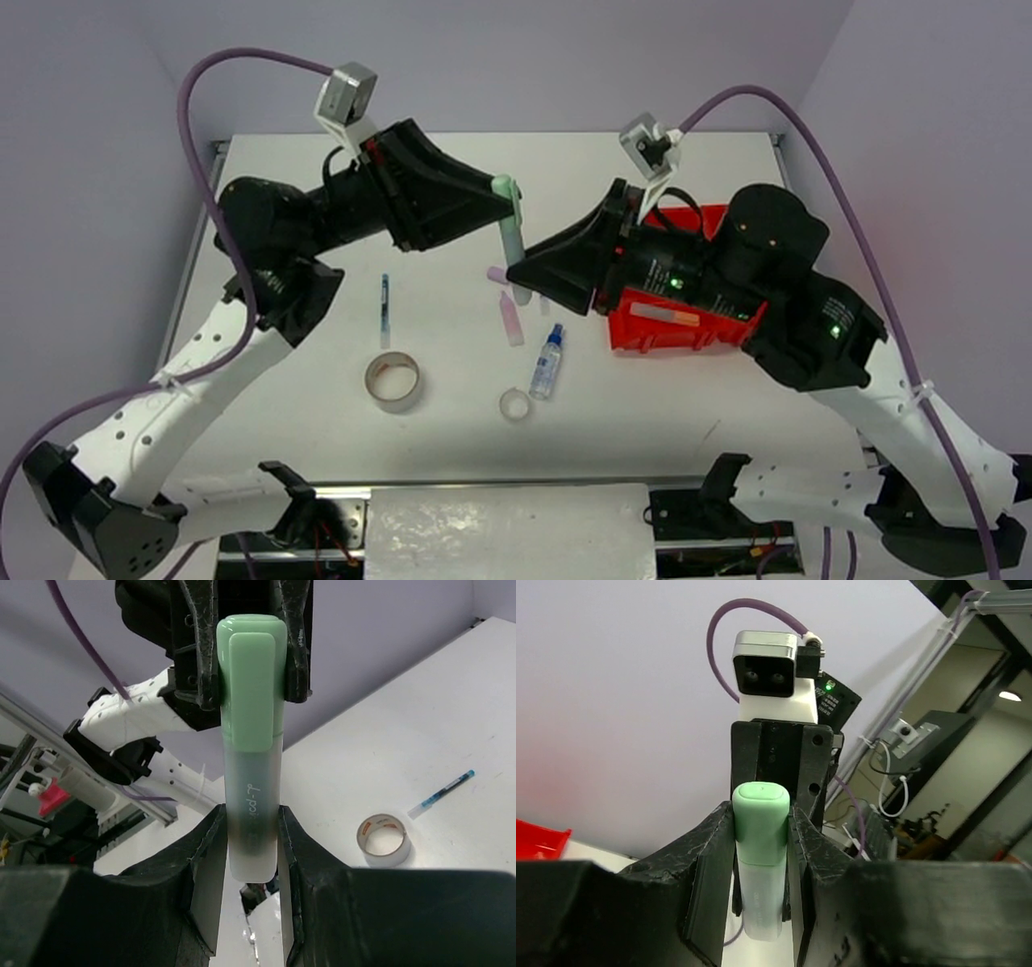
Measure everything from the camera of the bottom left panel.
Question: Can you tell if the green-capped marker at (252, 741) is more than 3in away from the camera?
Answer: yes

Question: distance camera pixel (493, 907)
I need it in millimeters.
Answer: Pixel (493, 907) appears at a camera distance of 31mm.

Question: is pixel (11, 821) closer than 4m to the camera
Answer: yes

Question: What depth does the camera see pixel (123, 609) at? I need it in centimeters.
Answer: The range from the camera to pixel (123, 609) is 25.4cm.

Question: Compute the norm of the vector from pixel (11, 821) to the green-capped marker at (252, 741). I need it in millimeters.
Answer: The green-capped marker at (252, 741) lies at a distance from pixel (11, 821) of about 2748mm.

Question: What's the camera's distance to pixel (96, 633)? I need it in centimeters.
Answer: In this image, the depth of pixel (96, 633) is roughly 60.8cm.

